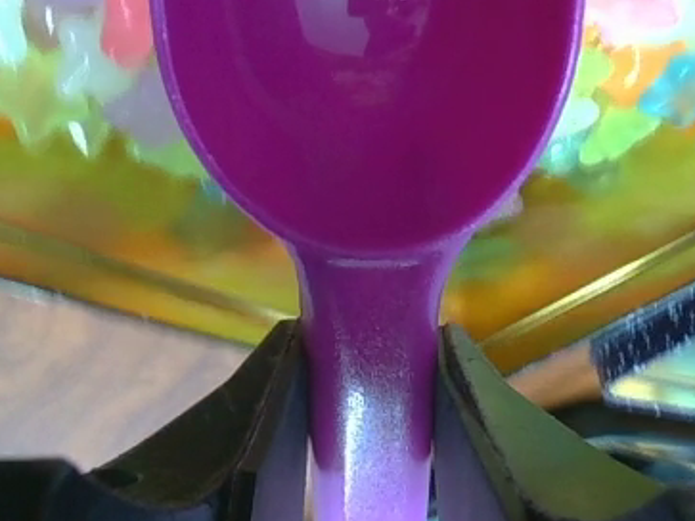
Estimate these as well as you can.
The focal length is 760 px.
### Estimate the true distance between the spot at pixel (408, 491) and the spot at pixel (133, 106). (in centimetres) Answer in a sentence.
The actual distance between the spot at pixel (408, 491) and the spot at pixel (133, 106) is close to 10 centimetres.

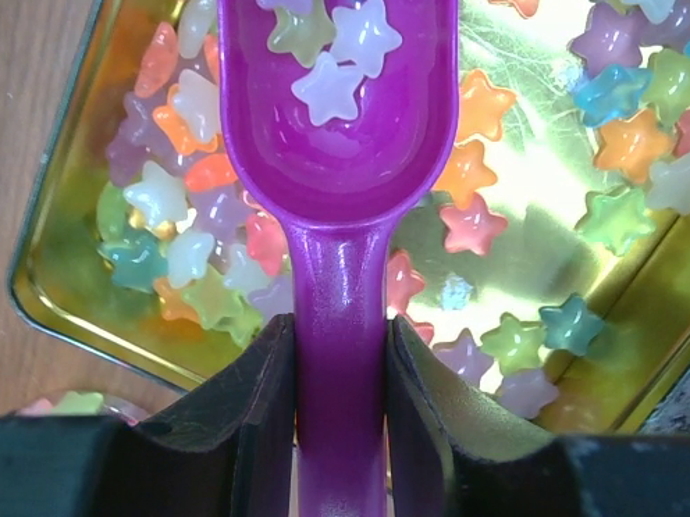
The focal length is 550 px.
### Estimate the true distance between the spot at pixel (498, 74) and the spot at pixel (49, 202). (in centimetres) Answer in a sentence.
The actual distance between the spot at pixel (498, 74) and the spot at pixel (49, 202) is close to 14 centimetres.

